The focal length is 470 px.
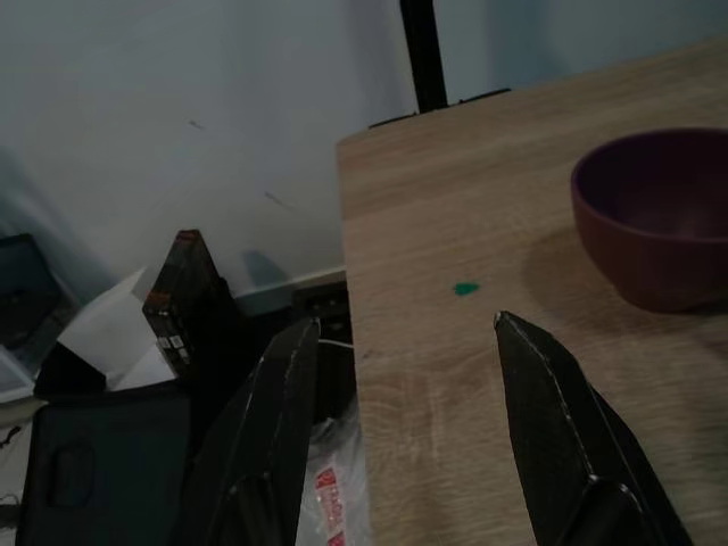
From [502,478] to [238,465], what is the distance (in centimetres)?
15.4

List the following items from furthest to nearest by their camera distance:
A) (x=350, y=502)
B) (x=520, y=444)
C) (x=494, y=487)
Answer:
(x=350, y=502)
(x=494, y=487)
(x=520, y=444)

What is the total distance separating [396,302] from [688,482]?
0.540 ft

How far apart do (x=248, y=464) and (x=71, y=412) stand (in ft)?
3.920

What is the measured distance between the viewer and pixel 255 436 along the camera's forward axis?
71mm

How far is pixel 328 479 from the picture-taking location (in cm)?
73.4

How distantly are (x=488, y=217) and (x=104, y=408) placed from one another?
1008 millimetres

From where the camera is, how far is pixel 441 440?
0.209 meters

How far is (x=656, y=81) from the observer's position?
43.1cm

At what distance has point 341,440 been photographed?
2.855ft

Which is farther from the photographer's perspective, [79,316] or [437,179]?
[79,316]

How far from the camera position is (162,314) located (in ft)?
2.941

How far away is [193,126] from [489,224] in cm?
89.3

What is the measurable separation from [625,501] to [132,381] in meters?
1.230

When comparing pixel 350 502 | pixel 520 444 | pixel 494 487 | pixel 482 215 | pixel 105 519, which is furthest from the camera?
pixel 105 519

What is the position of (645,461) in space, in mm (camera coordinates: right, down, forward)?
(40, 28, 67)

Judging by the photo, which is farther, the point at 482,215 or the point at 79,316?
the point at 79,316

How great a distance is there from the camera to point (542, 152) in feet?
1.255

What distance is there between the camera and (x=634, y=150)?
0.250 metres

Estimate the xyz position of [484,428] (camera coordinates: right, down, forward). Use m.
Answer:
(0.051, 0.072, 0.209)

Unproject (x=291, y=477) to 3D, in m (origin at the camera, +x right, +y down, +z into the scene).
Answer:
(-0.013, 0.035, 0.078)

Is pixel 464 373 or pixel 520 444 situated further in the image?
pixel 464 373

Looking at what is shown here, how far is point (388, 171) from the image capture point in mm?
421
